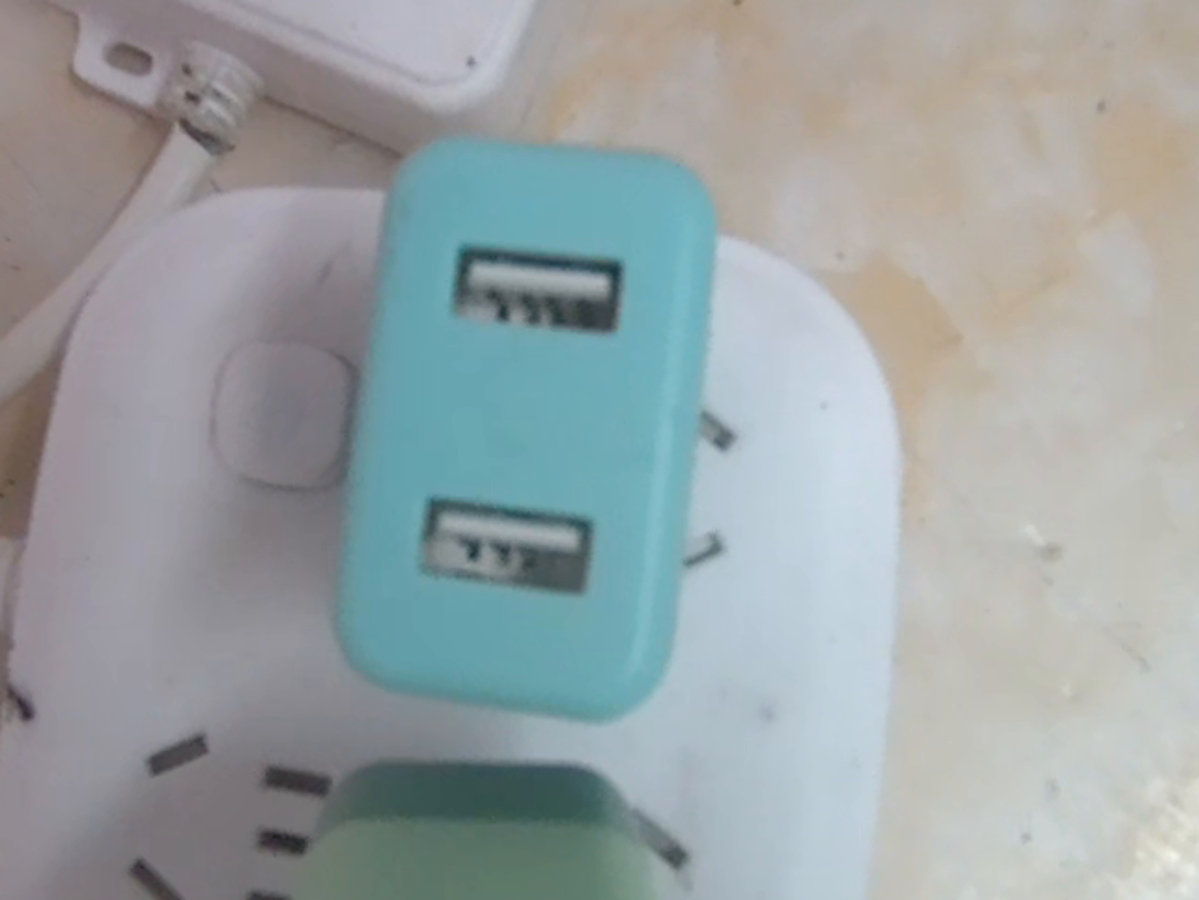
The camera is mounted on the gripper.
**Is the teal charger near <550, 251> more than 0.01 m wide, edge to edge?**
yes

